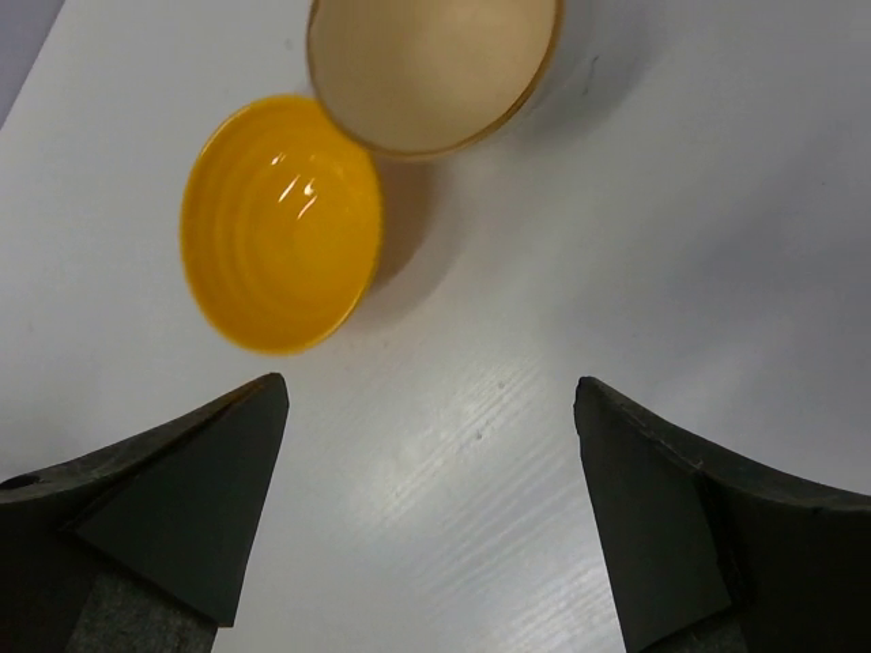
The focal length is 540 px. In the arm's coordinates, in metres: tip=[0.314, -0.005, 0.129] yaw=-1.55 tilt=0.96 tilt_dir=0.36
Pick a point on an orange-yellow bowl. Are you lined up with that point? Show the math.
Orange-yellow bowl: at (282, 196)
Where the gripper would land if lowered vertically: (547, 363)
Error right in the image: about -0.142 m
Error up in the image: about 0.090 m
Image right, in the arm's axes = (cos(yaw), sin(yaw)) = (cos(-1.55), sin(-1.55)) = (0.021, -1.000)
Image up, in the arm's axes = (-sin(yaw), cos(yaw)) = (1.000, 0.021)
Move = error right * image right + error up * image up = -0.142 * (0.021, -1.000) + 0.090 * (1.000, 0.021) = (0.087, 0.144) m
New position = tip + move = (0.314, -0.005) + (0.087, 0.144) = (0.401, 0.139) m
Length of the move = sqrt(0.087^2 + 0.144^2) = 0.168 m
Lined up (within 0.02 m)? 0.168 >= 0.02, so no
